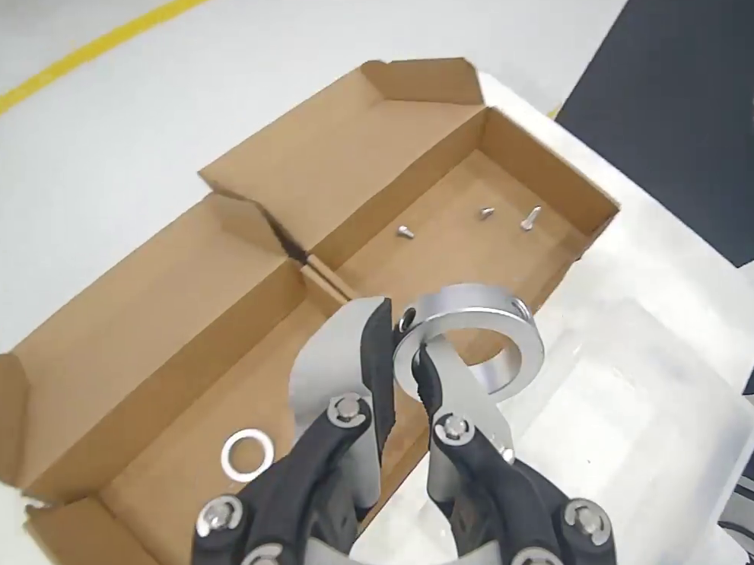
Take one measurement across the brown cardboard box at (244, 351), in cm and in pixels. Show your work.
Real size ≈ 63.7 cm
Edges: (48, 553), (484, 106)
Size in pixels = √((484 - 48)² + (553 - 106)²) = 624 px
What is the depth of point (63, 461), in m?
0.295
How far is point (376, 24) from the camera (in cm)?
158.6
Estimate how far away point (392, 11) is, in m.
1.630
